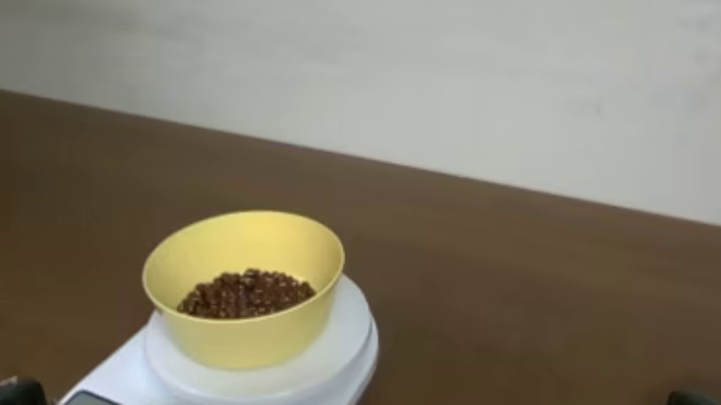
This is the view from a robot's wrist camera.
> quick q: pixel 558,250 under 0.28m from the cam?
No.
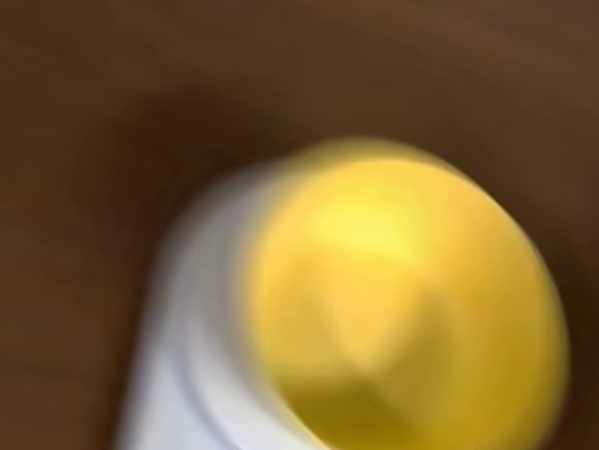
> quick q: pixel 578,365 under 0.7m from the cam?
Yes.
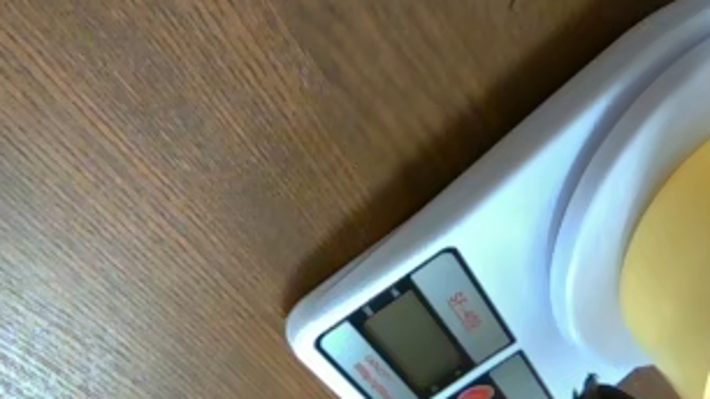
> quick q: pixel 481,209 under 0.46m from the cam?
Yes.
